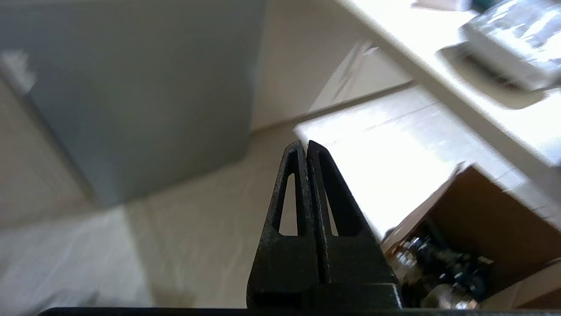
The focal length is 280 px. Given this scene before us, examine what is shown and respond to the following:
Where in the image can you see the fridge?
(132, 87)

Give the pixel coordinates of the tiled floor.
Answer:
[197, 211]

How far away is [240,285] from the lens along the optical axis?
0.966 m

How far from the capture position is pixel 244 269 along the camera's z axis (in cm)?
99.8
